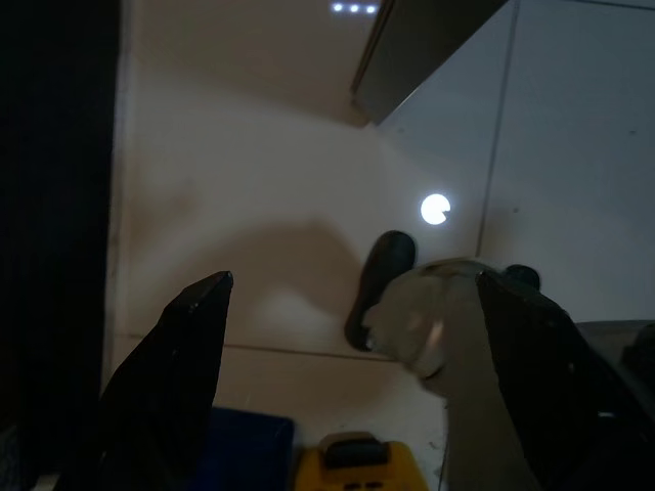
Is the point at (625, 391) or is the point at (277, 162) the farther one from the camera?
point at (277, 162)
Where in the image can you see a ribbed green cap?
Not in frame
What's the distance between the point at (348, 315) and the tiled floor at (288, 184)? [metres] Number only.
0.231
